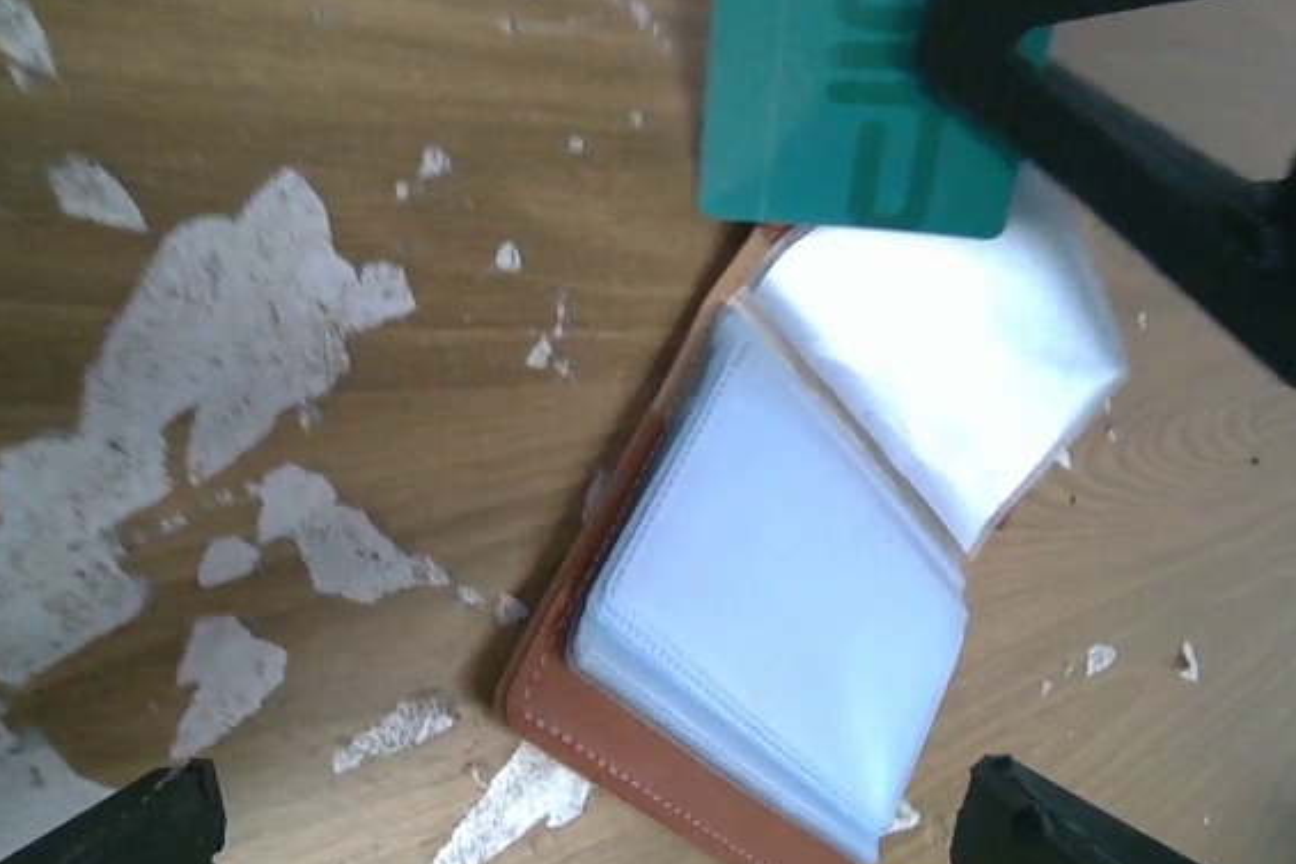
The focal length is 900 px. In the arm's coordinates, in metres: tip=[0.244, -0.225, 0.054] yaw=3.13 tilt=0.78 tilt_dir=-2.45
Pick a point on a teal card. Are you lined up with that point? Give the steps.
Teal card: at (822, 131)
Spot straight below the gripper: (394, 740)
Offset right in the image ~ 0.069 m
Offset up in the image ~ 0.099 m
Image right, in the arm's axes = (cos(yaw), sin(yaw)) = (cos(3.13), sin(3.13)) = (-1.000, 0.012)
Image up, in the arm's axes = (-sin(yaw), cos(yaw)) = (-0.012, -1.000)
Move = offset right * image right + offset up * image up = 0.069 * (-1.000, 0.012) + 0.099 * (-0.012, -1.000) = (-0.070, -0.098) m
New position = tip + move = (0.244, -0.225) + (-0.070, -0.098) = (0.174, -0.323) m
Distance to move = sqrt((-0.070)**2 + (-0.098)**2) = 0.120 m
Lined up (within 0.02 m)? 0.120 >= 0.02, so no
